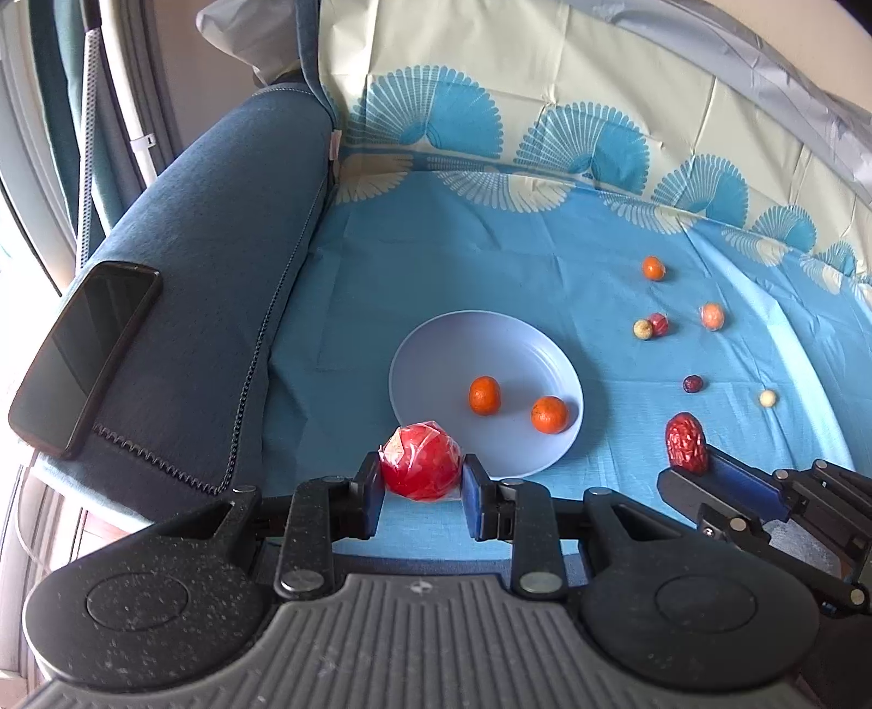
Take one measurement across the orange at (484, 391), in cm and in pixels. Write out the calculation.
True span ≈ 3.8 cm
Opposite edges: (484, 376), (484, 415)
Span in pixels = 415 − 376 = 39 px
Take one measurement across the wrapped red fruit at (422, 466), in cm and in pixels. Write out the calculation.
True span ≈ 2.8 cm
Opposite edges: (416, 424), (427, 501)
Span in pixels = √((427 − 416)² + (501 − 424)²) = 78 px
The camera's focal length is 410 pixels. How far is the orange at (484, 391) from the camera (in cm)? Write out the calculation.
Depth = focal length × true span / span in pixels = 410 × 3.8 / 39 = 39.9 cm
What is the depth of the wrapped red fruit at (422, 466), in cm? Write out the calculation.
Depth = focal length × true span / span in pixels = 410 × 2.8 / 78 = 14.7 cm
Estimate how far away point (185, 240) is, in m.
0.304
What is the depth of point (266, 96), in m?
0.532
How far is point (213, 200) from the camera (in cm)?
34.6
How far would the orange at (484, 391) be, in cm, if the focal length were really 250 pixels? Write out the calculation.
Depth = focal length × true span / span in pixels = 250 × 3.8 / 39 = 24.4 cm
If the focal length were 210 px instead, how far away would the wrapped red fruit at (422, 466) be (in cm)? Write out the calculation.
Depth = focal length × true span / span in pixels = 210 × 2.8 / 78 = 7.5 cm
